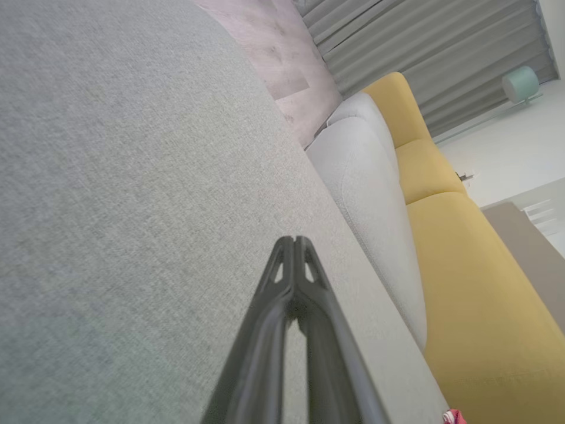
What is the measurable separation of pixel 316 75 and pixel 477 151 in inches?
61.93

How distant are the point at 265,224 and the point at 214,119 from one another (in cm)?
9.8

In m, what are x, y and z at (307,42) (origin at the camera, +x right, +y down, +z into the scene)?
(0.253, -1.702, 2.930)

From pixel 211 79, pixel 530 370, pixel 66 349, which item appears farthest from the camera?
pixel 530 370

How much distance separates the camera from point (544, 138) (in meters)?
2.02

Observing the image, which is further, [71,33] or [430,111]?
[430,111]

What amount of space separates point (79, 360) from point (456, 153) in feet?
10.30

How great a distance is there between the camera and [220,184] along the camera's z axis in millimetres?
214

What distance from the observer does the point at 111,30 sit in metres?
0.20

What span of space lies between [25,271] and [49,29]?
0.449ft

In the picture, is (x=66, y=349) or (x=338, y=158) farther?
(x=338, y=158)

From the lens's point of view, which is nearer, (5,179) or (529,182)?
(5,179)

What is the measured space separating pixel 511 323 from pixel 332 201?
71.4 centimetres

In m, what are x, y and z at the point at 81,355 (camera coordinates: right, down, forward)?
(-0.080, 0.057, 0.112)

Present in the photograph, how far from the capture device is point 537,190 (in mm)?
1613

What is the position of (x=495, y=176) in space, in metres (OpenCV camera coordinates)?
(1.508, -0.255, 1.966)

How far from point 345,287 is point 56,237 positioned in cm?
26.2

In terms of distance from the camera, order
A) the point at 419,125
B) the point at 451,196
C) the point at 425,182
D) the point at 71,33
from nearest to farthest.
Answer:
the point at 71,33
the point at 451,196
the point at 425,182
the point at 419,125

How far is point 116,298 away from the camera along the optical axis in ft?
0.42

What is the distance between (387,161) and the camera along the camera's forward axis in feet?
4.58

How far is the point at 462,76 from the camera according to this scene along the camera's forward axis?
10.078ft

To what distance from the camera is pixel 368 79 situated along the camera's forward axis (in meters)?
3.34

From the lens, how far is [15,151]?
0.398ft
